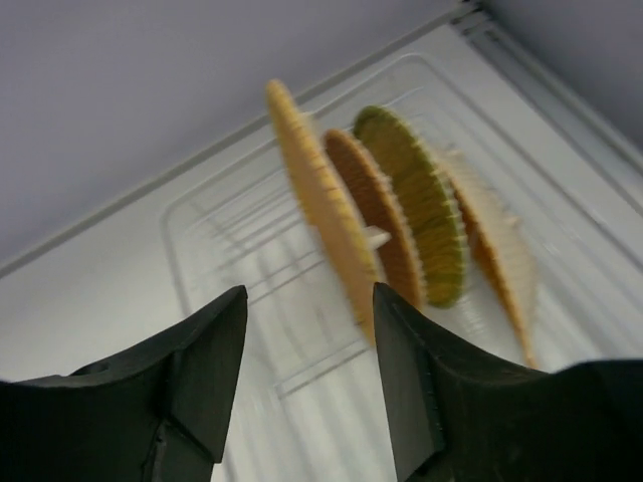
1. Out of the surface at (x=601, y=195) and the surface at (x=231, y=381), which is closer in? Use a full sentence.
In this photo, of the surface at (x=601, y=195) and the surface at (x=231, y=381), the one closer to the camera is the surface at (x=231, y=381).
2. Out of the surface at (x=369, y=86) and the surface at (x=407, y=395), which is closer in? Use a full sentence.
In this photo, of the surface at (x=369, y=86) and the surface at (x=407, y=395), the one closer to the camera is the surface at (x=407, y=395).
3. Out of the surface at (x=203, y=446) and the surface at (x=242, y=281), which is closer in? Use a full sentence.
In this photo, of the surface at (x=203, y=446) and the surface at (x=242, y=281), the one closer to the camera is the surface at (x=203, y=446).
4. What's the camera's distance to the surface at (x=512, y=334), in inches? Use a full sentence.
By my estimate, the surface at (x=512, y=334) is 13.9 inches from the camera.
